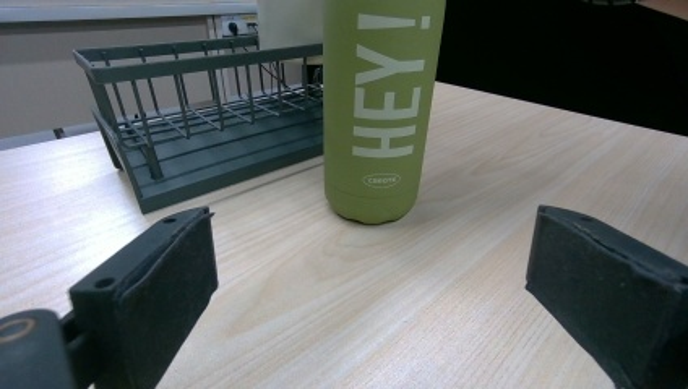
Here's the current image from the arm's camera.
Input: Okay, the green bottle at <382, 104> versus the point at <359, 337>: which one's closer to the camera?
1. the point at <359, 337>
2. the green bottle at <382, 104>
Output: 1
